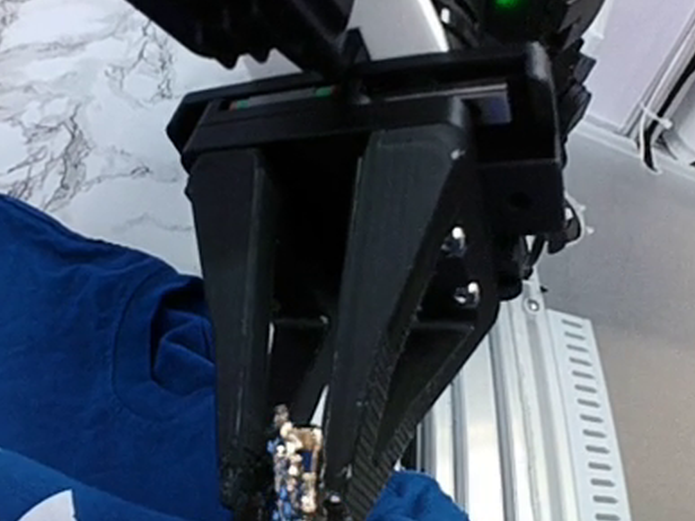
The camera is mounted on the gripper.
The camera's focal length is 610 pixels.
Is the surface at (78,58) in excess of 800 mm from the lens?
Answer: No
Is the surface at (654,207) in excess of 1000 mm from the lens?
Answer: No
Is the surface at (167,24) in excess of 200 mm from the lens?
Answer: No
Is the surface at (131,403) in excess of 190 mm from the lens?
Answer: Yes
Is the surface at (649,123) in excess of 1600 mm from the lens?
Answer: No
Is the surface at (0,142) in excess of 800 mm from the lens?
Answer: No
